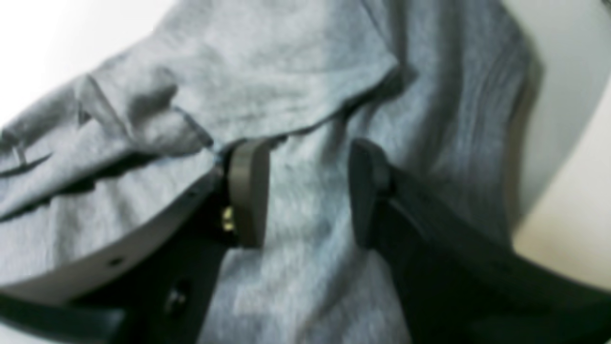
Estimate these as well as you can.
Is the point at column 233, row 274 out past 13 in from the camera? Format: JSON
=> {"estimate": false}
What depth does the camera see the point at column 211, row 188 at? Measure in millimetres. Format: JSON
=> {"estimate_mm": 86}
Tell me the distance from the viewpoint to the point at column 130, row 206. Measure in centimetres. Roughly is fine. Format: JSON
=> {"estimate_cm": 20}
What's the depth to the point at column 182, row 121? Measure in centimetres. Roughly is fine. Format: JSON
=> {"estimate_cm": 17}
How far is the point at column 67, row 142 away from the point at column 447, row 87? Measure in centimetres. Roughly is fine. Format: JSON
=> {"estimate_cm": 27}
